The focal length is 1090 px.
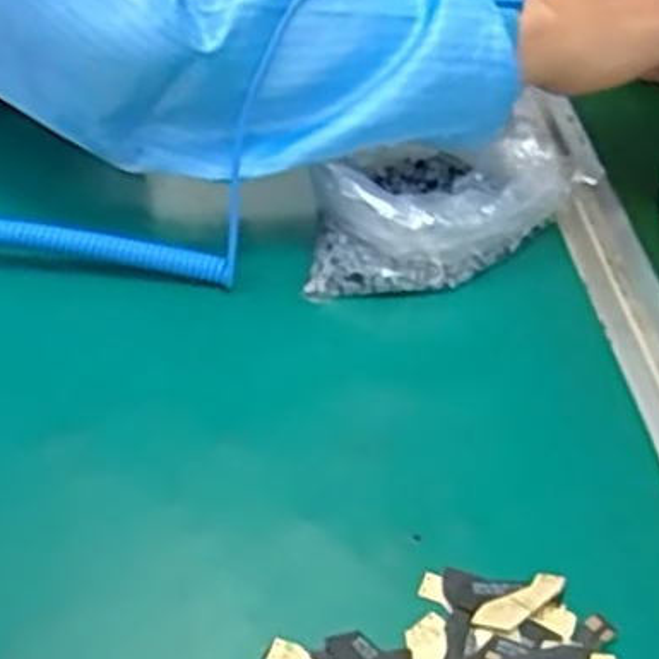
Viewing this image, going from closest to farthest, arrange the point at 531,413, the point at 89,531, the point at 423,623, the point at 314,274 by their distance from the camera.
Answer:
1. the point at 423,623
2. the point at 89,531
3. the point at 531,413
4. the point at 314,274

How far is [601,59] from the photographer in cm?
54.0

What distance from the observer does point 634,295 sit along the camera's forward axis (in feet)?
1.662

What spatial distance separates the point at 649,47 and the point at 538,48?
53 mm

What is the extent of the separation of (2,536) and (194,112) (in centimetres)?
19.0

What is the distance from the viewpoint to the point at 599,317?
0.493 metres

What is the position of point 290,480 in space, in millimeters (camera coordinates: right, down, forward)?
(-15, 57, 411)

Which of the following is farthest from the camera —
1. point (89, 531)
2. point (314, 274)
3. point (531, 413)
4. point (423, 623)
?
point (314, 274)

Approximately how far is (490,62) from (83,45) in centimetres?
16.9

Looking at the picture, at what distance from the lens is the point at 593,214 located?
55.9 cm

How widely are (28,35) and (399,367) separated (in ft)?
0.655

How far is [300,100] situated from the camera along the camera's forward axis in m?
0.477

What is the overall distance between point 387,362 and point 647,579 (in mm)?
149

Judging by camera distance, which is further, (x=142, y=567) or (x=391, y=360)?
(x=391, y=360)

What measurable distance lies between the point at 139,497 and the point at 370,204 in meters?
0.165

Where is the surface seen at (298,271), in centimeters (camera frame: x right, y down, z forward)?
(-1.4, -2.5, 50.5)

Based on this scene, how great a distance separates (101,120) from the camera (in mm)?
472

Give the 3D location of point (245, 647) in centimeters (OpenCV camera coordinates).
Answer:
(-2.7, 10.3, 34.6)

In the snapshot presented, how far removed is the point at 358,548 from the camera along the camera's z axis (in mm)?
380

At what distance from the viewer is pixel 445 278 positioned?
495mm

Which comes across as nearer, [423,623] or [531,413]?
[423,623]

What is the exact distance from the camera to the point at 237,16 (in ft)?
1.466
